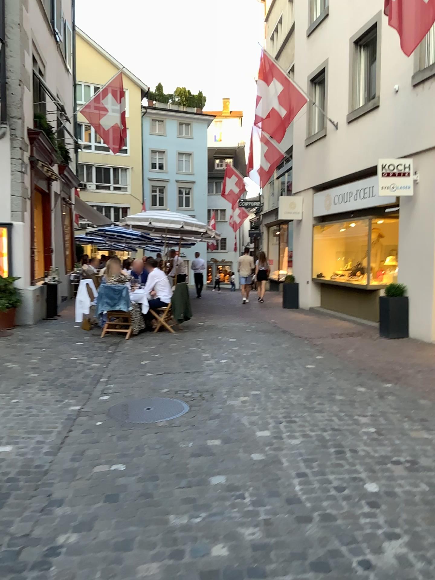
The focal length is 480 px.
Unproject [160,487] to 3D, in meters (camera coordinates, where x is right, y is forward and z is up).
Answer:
(-0.33, 2.84, -1.20)

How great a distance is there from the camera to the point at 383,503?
266 cm

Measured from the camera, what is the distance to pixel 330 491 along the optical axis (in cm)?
279

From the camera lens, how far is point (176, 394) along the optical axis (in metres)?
4.66

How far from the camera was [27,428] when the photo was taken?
12.3ft

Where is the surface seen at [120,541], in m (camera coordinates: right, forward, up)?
(-0.46, 2.31, -1.24)

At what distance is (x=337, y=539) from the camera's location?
2.32 m

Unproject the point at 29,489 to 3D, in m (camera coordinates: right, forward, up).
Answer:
(-1.10, 2.82, -1.21)

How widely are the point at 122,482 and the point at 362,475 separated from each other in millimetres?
1485

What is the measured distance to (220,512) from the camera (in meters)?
2.56

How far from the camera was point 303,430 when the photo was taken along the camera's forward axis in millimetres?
3764

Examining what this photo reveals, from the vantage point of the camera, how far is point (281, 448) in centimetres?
340

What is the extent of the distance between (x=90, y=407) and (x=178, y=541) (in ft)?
7.07

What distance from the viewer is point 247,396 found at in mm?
4598

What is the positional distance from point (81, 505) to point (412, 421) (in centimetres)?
278
